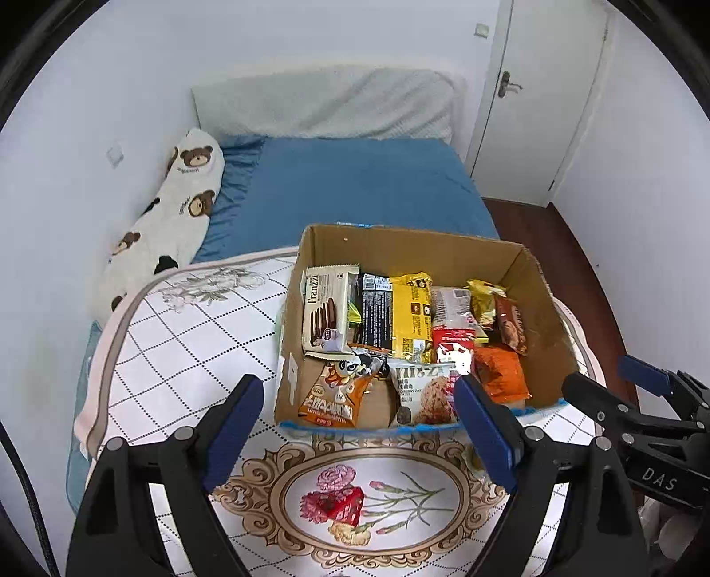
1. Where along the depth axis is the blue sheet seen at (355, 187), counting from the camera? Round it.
~107 cm
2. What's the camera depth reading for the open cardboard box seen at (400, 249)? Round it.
~36 cm
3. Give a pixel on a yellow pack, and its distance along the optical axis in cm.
(411, 315), 35 cm
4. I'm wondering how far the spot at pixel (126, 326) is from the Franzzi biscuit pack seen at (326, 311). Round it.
~32 cm
